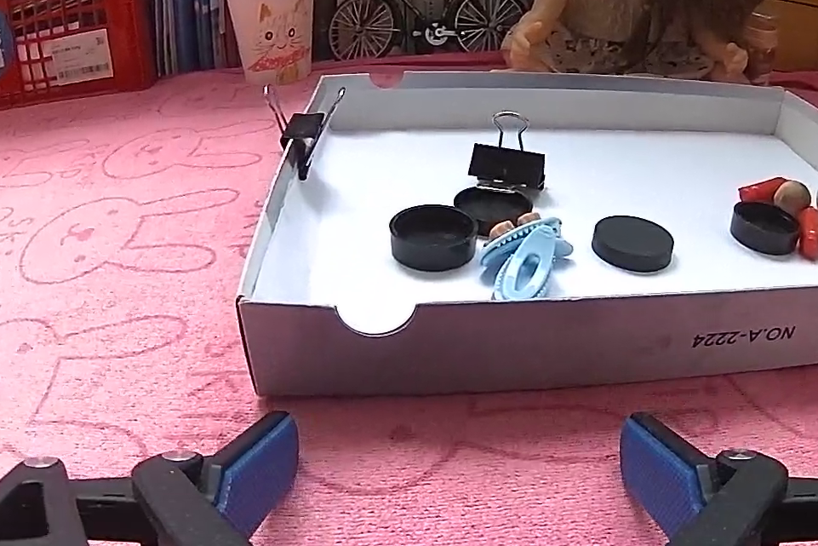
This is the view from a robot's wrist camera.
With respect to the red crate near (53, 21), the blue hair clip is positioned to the right in the frame.
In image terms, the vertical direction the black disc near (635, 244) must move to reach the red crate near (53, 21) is up.
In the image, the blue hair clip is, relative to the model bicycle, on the right.
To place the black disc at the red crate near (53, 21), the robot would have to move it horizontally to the left in the image.
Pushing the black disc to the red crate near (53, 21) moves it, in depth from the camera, farther
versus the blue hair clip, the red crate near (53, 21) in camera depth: farther
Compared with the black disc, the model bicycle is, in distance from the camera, farther.
